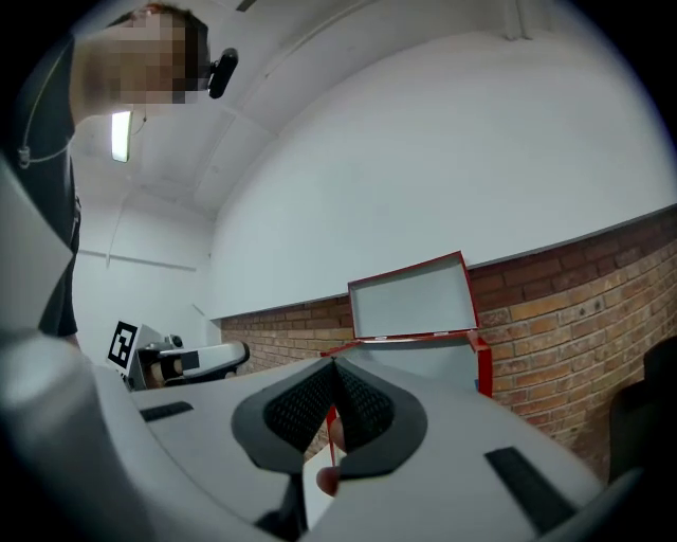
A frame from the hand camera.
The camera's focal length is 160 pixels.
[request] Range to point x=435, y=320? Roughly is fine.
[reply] Roughly 0.38 m
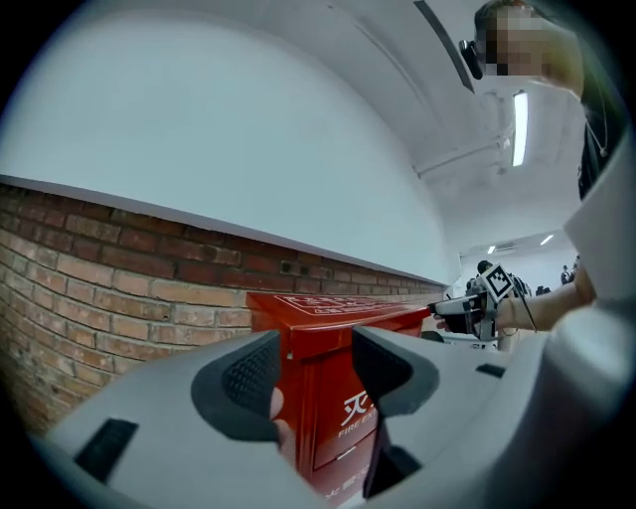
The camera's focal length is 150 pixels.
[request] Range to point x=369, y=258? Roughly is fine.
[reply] Roughly 0.59 m
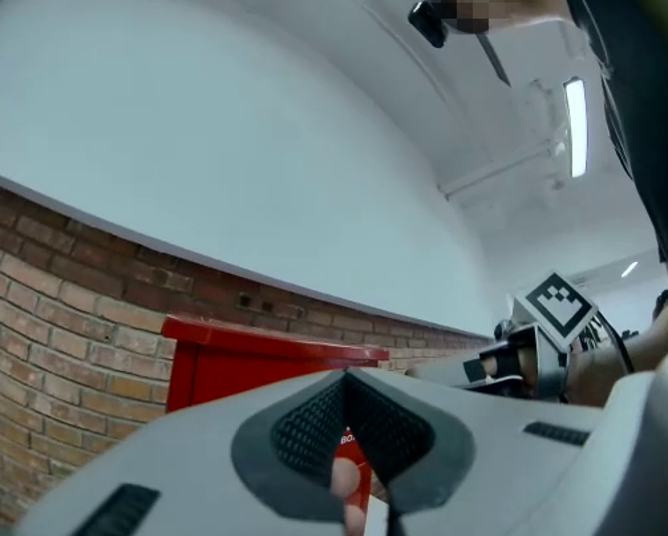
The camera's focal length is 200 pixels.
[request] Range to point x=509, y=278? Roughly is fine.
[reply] Roughly 2.47 m
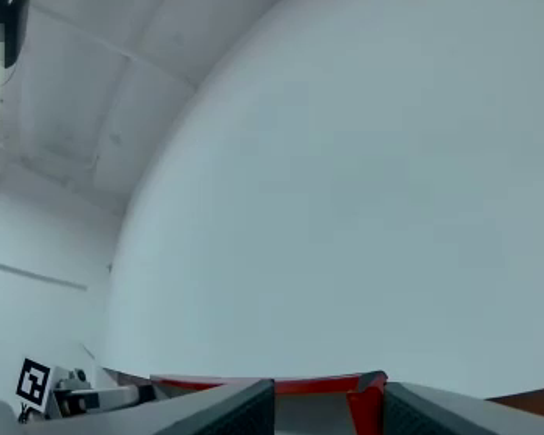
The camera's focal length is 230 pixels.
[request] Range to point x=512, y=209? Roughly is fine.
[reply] Roughly 0.12 m
